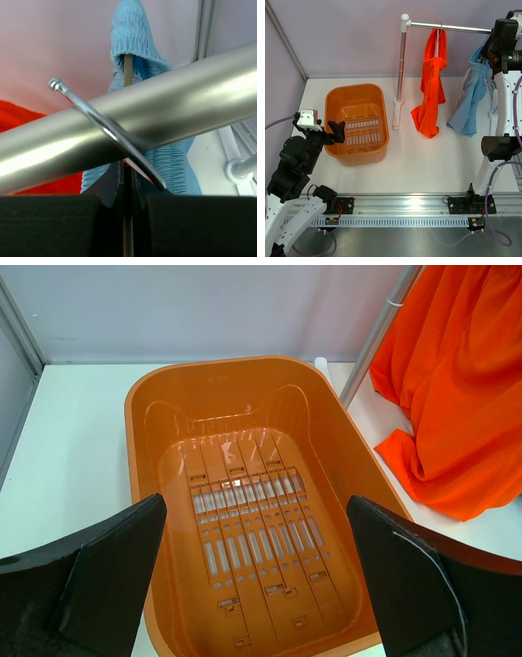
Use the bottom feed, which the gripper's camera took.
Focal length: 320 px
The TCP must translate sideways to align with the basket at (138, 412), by 0.158 m left.
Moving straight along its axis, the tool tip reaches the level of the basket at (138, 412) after 0.229 m.
